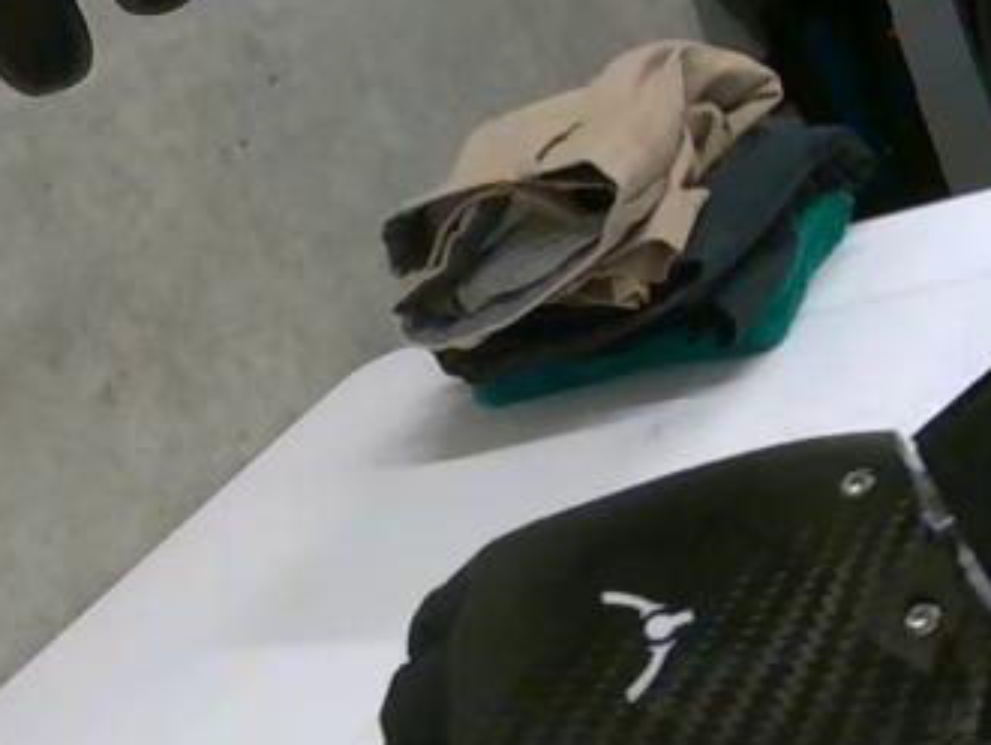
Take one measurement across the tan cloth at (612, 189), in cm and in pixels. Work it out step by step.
Real span ≈ 22.4 cm
Endpoints: (409, 290), (765, 115)
Span in pixels = √((765 − 409)² + (290 − 115)²) = 397 px
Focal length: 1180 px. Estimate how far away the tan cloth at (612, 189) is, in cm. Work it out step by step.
Depth = focal length × real span ÷ span in pixels = 1180 × 22.4 ÷ 397 = 66.6 cm
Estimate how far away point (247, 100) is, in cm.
96.8
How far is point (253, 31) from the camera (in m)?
0.990
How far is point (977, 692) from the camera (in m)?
0.187
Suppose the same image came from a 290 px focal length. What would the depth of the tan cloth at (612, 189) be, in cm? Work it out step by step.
Depth = focal length × real span ÷ span in pixels = 290 × 22.4 ÷ 397 = 16.4 cm
